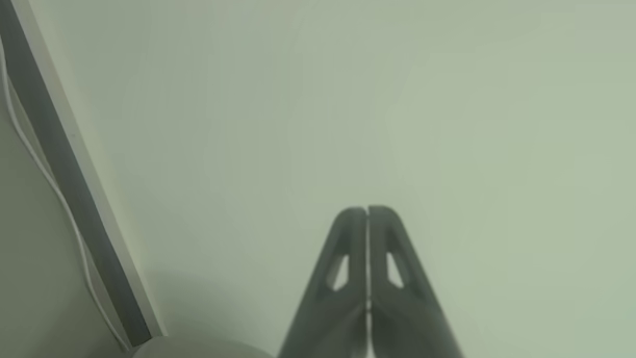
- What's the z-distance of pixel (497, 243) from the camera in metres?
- approximately 0.758m
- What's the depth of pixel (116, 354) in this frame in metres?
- approximately 0.948m
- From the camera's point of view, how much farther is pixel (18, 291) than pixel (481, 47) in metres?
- approximately 0.112m
